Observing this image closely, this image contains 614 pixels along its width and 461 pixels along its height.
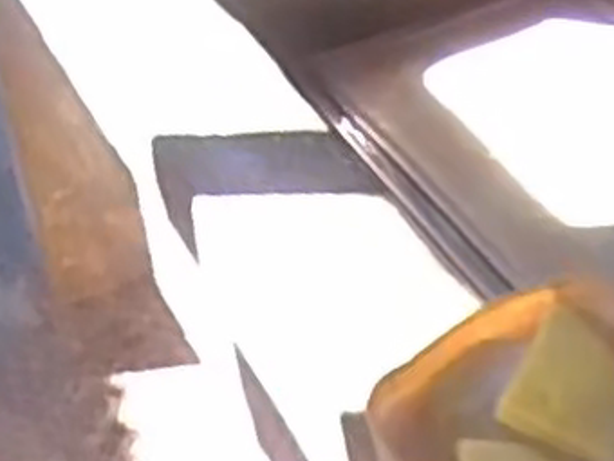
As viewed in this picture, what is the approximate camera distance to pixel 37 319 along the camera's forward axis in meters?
1.944

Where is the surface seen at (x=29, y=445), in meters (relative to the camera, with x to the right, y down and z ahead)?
(-0.377, 0.292, 1.780)

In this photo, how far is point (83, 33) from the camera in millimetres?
1236

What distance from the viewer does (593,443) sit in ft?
2.364

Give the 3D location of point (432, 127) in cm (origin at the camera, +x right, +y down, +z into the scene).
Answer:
(12.2, -10.0, 120.9)

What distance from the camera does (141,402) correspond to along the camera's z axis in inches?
69.17

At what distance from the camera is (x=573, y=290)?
0.795m

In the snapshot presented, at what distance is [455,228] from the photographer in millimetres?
1068

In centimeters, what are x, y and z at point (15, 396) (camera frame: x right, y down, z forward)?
(-41.5, 23.6, 185.8)

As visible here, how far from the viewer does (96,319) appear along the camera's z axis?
6.231 ft

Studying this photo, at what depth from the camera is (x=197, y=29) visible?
46.07 inches

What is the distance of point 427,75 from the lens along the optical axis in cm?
129.7

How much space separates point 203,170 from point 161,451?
2.511ft
